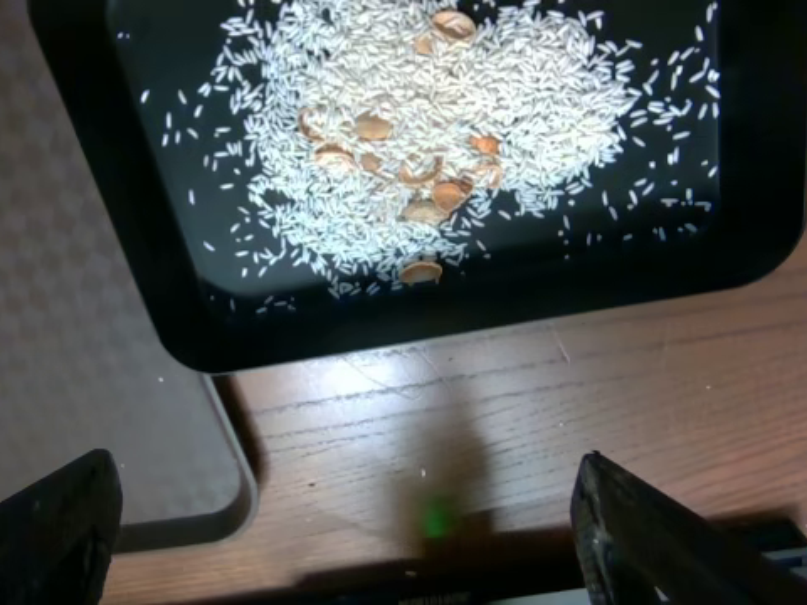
I want to know the distance between the gripper fingertips and the black tray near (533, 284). A rough figure will do. Tell me briefly. It measures 19 centimeters.
